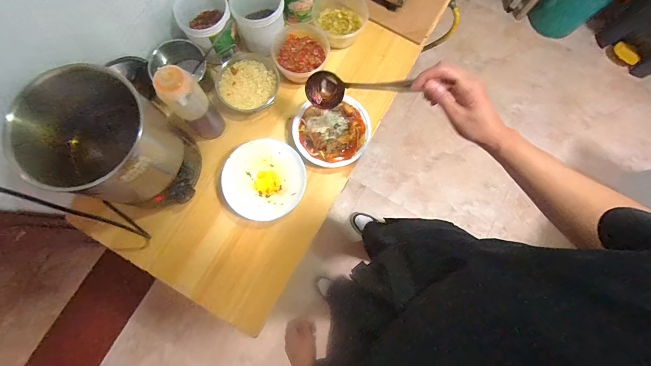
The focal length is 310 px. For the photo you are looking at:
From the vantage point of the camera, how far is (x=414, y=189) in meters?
1.464

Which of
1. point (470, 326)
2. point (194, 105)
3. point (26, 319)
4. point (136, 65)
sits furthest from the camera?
point (26, 319)

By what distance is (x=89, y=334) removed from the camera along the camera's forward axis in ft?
4.584

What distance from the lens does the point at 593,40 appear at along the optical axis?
5.568ft

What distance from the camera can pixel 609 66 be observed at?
163.9 centimetres

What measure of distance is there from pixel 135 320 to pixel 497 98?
80.71 inches

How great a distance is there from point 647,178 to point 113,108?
66.05 inches

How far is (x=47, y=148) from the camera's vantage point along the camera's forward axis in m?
0.498

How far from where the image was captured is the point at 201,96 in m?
0.596

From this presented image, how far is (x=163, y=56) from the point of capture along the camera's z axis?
66.1 cm

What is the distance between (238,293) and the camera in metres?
0.662

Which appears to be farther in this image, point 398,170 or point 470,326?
point 398,170

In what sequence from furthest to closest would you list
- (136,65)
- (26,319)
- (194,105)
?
(26,319) → (136,65) → (194,105)

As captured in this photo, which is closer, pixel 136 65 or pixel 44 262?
pixel 136 65

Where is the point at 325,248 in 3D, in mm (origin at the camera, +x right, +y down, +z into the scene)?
(-1, 287, 1347)

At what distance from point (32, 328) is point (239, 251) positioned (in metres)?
1.328

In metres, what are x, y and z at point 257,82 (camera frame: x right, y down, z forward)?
(-0.161, -0.238, 0.734)

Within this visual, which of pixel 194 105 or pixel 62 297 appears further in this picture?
pixel 62 297

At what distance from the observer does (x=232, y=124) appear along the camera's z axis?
72.1cm

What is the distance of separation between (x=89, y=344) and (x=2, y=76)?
139.4 cm

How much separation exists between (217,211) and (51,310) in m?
1.248

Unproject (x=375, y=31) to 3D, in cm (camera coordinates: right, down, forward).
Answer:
(12.9, -38.8, 79.1)

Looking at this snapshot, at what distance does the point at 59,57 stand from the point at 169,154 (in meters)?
0.240
